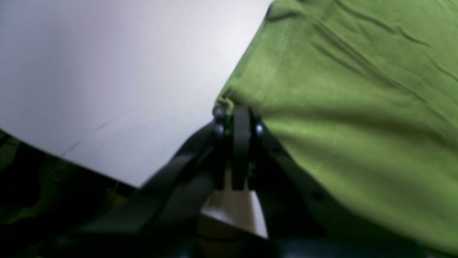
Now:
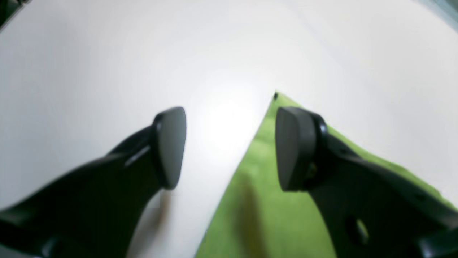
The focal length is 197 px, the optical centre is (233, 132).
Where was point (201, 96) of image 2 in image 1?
out of view
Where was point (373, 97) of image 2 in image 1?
out of view
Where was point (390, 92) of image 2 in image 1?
out of view
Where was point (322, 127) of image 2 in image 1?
moved
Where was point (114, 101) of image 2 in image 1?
out of view
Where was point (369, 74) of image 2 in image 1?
out of view
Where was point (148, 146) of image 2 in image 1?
on the gripper
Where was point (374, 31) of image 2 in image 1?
out of view
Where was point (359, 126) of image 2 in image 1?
out of view
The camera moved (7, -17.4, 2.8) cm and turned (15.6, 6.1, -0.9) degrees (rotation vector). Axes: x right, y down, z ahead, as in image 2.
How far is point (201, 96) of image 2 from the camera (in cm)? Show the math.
In image 1: out of view, so can't triangulate
Depth by eye ~ 20.0 cm
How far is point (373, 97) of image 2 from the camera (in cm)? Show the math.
In image 1: out of view, so can't triangulate
Depth by eye ~ 22.7 cm
